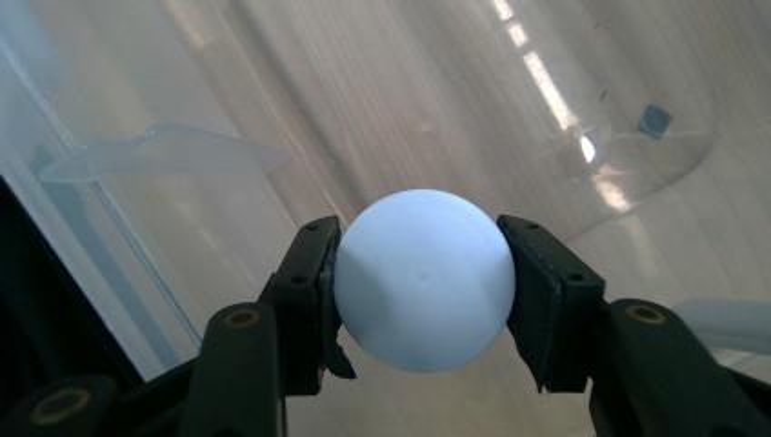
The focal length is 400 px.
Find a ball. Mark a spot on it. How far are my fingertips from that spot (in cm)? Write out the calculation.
Where the fingertips would meet: at (416, 241), depth ≈ 11.2 cm
Ball: at (424, 266), depth ≈ 7.8 cm
Ahead = object depth − fingertip depth = 7.8 − 11.2 = -3.4 cm
Right of the fingertips ≈ -0.1 cm
Down from the fingertips ≈ 0.3 cm
Total distance = √(ahead² + right² + down²) = √((-3.4)² + (-0.1)² + 0.3²) = 3.4 cm
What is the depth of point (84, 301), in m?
0.190
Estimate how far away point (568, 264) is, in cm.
7.4
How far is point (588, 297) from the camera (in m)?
0.068
